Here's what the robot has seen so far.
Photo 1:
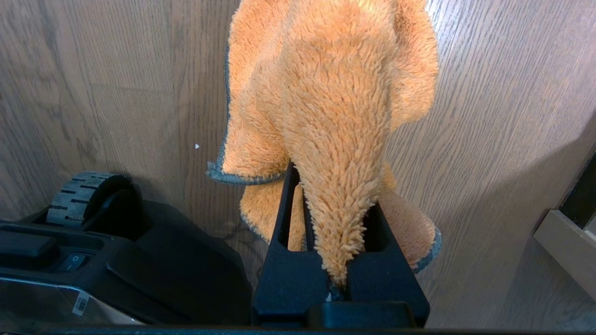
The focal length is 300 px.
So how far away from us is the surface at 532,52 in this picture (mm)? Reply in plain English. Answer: Along the camera's viewing axis, the surface at 532,52 is 398 millimetres out.
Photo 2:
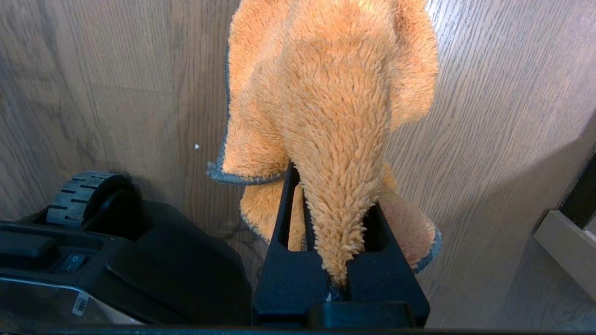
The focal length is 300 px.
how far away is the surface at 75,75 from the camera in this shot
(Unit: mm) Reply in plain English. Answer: The distance between the camera and the surface at 75,75 comes out to 446 millimetres.
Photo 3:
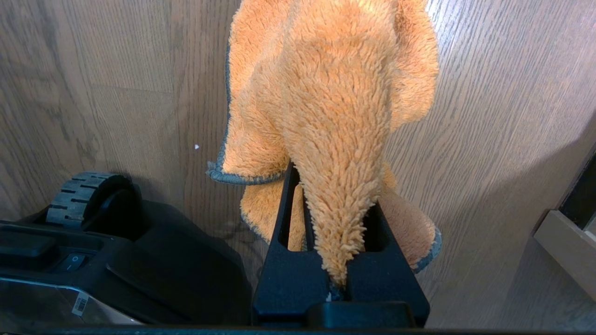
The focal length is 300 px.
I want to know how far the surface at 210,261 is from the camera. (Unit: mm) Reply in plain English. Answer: Seen from the camera, the surface at 210,261 lies at a depth of 494 millimetres.
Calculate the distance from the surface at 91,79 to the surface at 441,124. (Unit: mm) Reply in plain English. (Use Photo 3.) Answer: The estimated distance from the surface at 441,124 to the surface at 91,79 is 528 millimetres.
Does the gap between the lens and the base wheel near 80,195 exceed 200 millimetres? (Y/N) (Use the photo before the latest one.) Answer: Y.
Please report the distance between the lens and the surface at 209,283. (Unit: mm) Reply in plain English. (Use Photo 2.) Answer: Relative to the camera, the surface at 209,283 sits at a depth of 455 millimetres.
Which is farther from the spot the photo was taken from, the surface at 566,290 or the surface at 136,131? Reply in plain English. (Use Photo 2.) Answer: Between the surface at 566,290 and the surface at 136,131, the greater distance from the camera belongs to the surface at 566,290.
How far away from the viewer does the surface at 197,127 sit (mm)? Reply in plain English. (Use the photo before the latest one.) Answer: Along the camera's viewing axis, the surface at 197,127 is 470 millimetres out.
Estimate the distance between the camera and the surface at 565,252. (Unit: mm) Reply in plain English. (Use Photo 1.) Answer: Relative to the camera, the surface at 565,252 sits at a depth of 436 millimetres.
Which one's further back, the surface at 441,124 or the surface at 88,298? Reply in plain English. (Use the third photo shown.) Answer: As for the surface at 441,124 and the surface at 88,298, the farther away is the surface at 441,124.
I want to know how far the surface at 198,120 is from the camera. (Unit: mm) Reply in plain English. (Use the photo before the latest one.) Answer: Relative to the camera, the surface at 198,120 sits at a depth of 465 millimetres.
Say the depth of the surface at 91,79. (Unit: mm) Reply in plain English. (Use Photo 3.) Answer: The image puts the surface at 91,79 at a depth of 448 millimetres.
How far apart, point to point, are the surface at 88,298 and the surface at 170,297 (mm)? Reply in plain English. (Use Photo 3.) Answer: Straight-line distance, the surface at 88,298 to the surface at 170,297: 88 millimetres.
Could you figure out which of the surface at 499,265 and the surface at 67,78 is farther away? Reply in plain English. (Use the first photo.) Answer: Seen from the camera, of the surface at 499,265 and the surface at 67,78 the further one is the surface at 499,265.
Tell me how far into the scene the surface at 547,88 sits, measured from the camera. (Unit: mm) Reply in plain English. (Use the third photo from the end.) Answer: The distance between the camera and the surface at 547,88 comes out to 417 millimetres.
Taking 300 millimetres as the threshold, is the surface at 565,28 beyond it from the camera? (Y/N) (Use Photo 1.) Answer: Y.
